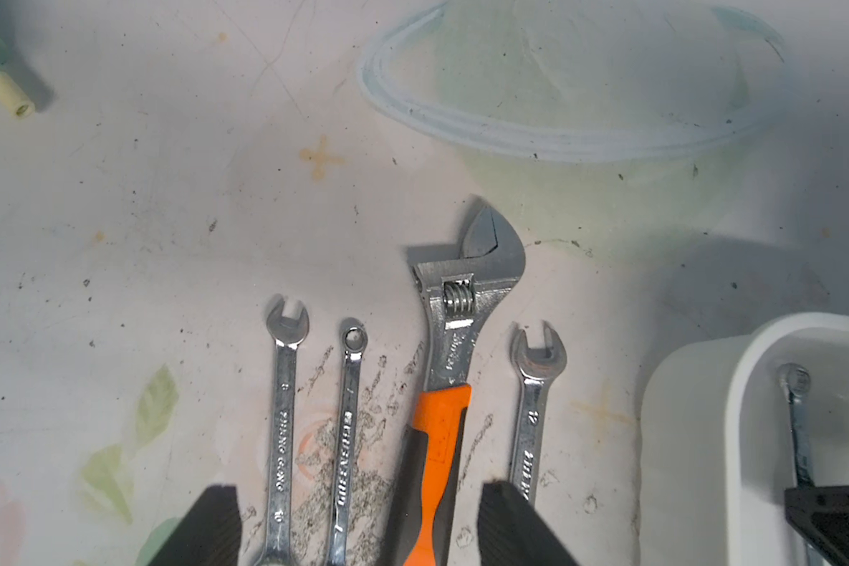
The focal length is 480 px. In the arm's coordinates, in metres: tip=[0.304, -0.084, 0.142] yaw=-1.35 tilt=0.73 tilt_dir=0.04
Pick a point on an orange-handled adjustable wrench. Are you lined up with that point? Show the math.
Orange-handled adjustable wrench: at (430, 471)
Spot straight below the gripper: (313, 406)
Error right in the image ≈ 0.051 m
Error up in the image ≈ -0.025 m
Image right, in the arm's axes = (cos(yaw), sin(yaw)) = (cos(-1.35), sin(-1.35)) = (0.219, -0.976)
Image up, in the arm's axes = (-sin(yaw), cos(yaw)) = (0.976, 0.219)
Move = error right × image right + error up × image up = 0.051 × (0.219, -0.976) + (-0.025) × (0.976, 0.219) = (-0.013, -0.055) m
Target = tip + move = (0.304, -0.084) + (-0.013, -0.055) = (0.291, -0.139) m
Distance to move = √((-0.013)² + (-0.055)²) = 0.057 m
Lined up (within 0.02 m)? 0.057 ≥ 0.02, so no
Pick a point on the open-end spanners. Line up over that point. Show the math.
Open-end spanners: at (285, 427)
Spot straight below the gripper: (313, 406)
Error right in the image ≈ -0.012 m
Error up in the image ≈ -0.009 m
Image right, in the arm's axes = (cos(yaw), sin(yaw)) = (cos(-1.35), sin(-1.35)) = (0.219, -0.976)
Image up, in the arm's axes = (-sin(yaw), cos(yaw)) = (0.976, 0.219)
Move = error right × image right + error up × image up = -0.012 × (0.219, -0.976) + (-0.009) × (0.976, 0.219) = (-0.011, 0.010) m
Target = tip + move = (0.304, -0.084) + (-0.011, 0.010) = (0.293, -0.074) m
Distance to move = √((-0.011)² + 0.010²) = 0.015 m
Lined up to begin with (within 0.02 m)? 0.015 < 0.02, so yes
